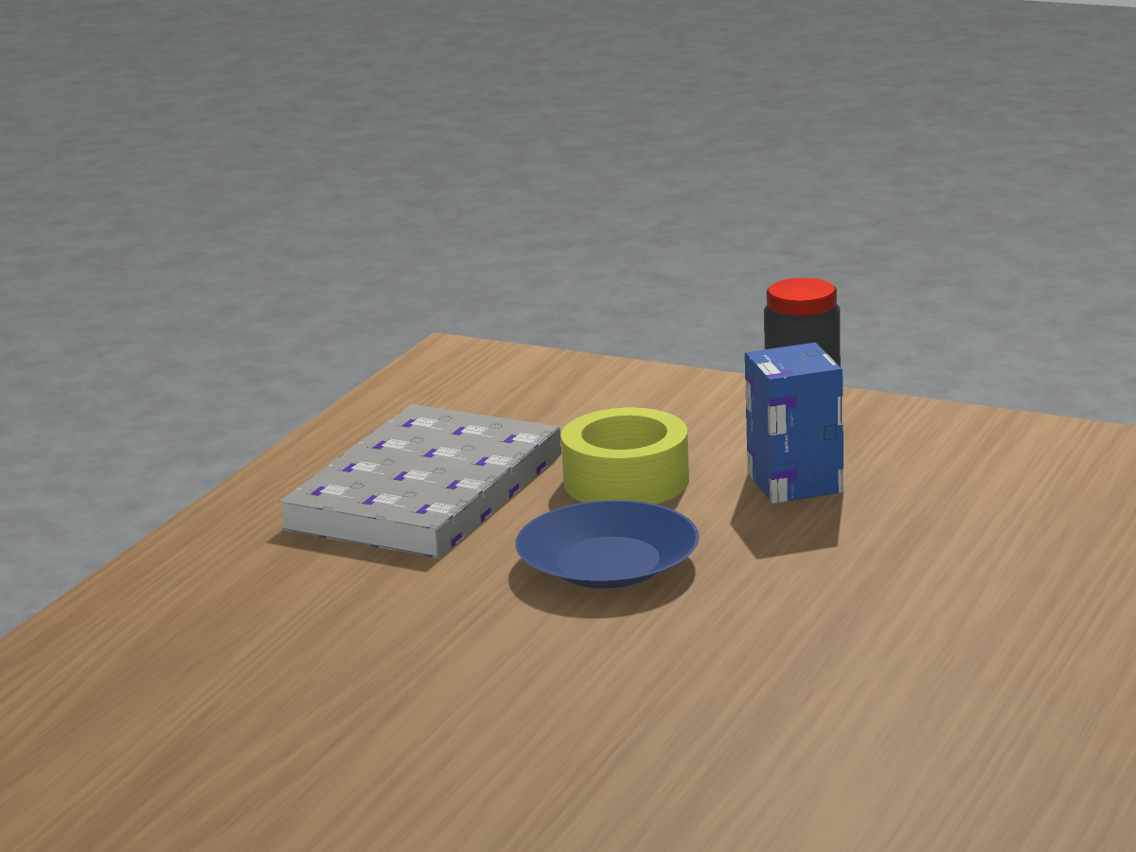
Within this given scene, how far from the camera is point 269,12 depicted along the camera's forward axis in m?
6.970

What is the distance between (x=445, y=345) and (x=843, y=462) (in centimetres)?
54.3

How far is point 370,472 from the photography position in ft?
7.232

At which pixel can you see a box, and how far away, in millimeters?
(794, 422), 2143 millimeters

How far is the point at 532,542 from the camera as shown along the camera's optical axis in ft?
6.838

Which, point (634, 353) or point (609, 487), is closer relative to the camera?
point (609, 487)

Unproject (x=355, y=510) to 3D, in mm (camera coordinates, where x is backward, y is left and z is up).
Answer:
(-2133, 181, -72)

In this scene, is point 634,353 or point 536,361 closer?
point 536,361

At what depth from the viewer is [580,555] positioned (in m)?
2.086

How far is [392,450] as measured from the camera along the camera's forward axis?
2.248 m

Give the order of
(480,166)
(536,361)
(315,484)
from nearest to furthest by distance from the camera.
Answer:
(315,484)
(536,361)
(480,166)

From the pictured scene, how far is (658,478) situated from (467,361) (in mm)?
401

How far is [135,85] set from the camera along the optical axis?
632.8 centimetres

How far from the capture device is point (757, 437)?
7.154 feet

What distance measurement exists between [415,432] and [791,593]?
438 millimetres

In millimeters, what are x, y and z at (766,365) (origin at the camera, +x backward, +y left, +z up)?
(-2151, -170, 52)

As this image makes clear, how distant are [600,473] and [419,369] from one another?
388 millimetres

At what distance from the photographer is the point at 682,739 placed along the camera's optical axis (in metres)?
1.809
